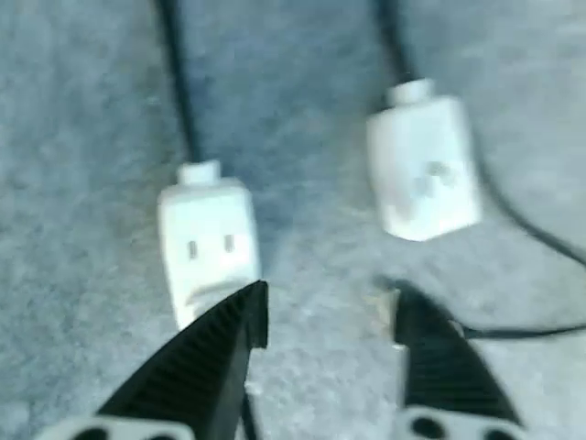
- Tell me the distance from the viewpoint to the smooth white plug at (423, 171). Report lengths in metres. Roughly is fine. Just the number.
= 0.15
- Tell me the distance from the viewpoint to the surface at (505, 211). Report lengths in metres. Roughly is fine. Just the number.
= 0.19
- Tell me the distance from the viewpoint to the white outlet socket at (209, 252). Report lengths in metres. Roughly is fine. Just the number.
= 0.14
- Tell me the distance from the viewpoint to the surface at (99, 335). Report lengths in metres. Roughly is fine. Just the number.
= 0.15
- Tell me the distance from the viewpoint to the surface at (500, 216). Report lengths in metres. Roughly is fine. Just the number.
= 0.19
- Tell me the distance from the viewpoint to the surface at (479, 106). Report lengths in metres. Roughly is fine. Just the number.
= 0.17
